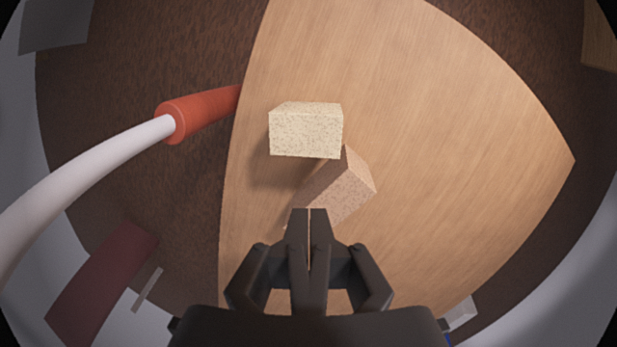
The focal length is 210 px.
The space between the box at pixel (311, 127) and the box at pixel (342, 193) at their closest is 0.017 meters.
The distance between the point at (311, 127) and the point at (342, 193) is 0.097 meters.
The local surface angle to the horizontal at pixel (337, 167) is 90°.
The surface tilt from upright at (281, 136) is 90°.
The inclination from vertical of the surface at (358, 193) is 90°.
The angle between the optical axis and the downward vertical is 28°.
